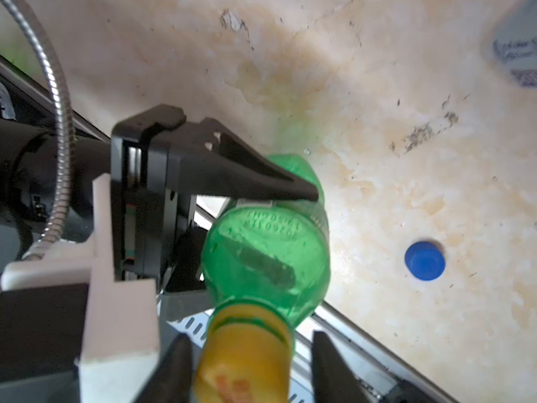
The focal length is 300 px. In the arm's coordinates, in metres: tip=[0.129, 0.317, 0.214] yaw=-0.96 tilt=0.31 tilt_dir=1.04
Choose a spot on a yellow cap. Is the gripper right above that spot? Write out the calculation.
Yellow cap: at (243, 377)
Spot straight below the gripper: (254, 355)
Offset right in the picture: about -0.002 m
Offset up in the picture: about 0.001 m
Picture right, in the arm's axes = (cos(yaw), sin(yaw)) = (cos(-0.96), sin(-0.96)) = (0.574, -0.819)
Picture up, in the arm's axes = (-sin(yaw), cos(yaw)) = (0.819, 0.574)
Move = offset right * picture right + offset up * picture up = -0.002 * (0.574, -0.819) + 0.001 * (0.819, 0.574) = (0.000, 0.002) m
Goal = tip + move = (0.129, 0.317) + (0.000, 0.002) = (0.129, 0.319) m
Distance to move = sqrt(0.000^2 + 0.002^2) = 0.002 m
Lined up (within 0.02 m)? 0.002 < 0.02, so yes
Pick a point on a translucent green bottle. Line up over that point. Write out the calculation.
Translucent green bottle: at (266, 253)
Spot straight below the gripper: (254, 355)
Offset right in the picture: about 0.000 m
Offset up in the picture: about 0.016 m
Picture right, in the arm's axes = (cos(yaw), sin(yaw)) = (cos(-0.96), sin(-0.96)) = (0.574, -0.819)
Picture up, in the arm's axes = (-sin(yaw), cos(yaw)) = (0.819, 0.574)
Move = offset right * picture right + offset up * picture up = 0.000 * (0.574, -0.819) + 0.016 * (0.819, 0.574) = (0.013, 0.009) m
Goal = tip + move = (0.129, 0.317) + (0.013, 0.009) = (0.142, 0.326) m
Distance to move = sqrt(0.013^2 + 0.009^2) = 0.016 m
Lined up before the move (within 0.02 m)? 0.016 < 0.02, so yes
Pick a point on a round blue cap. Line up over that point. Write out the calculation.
Round blue cap: at (424, 260)
Spot straight below the gripper: (254, 355)
Offset right in the picture: about 0.131 m
Offset up in the picture: about -0.049 m (as if seen from straight overhead; perspective puts the point's pixel above the landing spot)
Picture right, in the arm's axes = (cos(yaw), sin(yaw)) = (cos(-0.96), sin(-0.96)) = (0.574, -0.819)
Picture up, in the arm's axes = (-sin(yaw), cos(yaw)) = (0.819, 0.574)
Move = offset right * picture right + offset up * picture up = 0.131 * (0.574, -0.819) + (-0.049) * (0.819, 0.574) = (0.035, -0.135) m
Goal = tip + move = (0.129, 0.317) + (0.035, -0.135) = (0.164, 0.182) m
Distance to move = sqrt(0.035^2 + (-0.135)^2) = 0.139 m
Lined up before the move (within 0.02 m)? 0.139 >= 0.02, so no
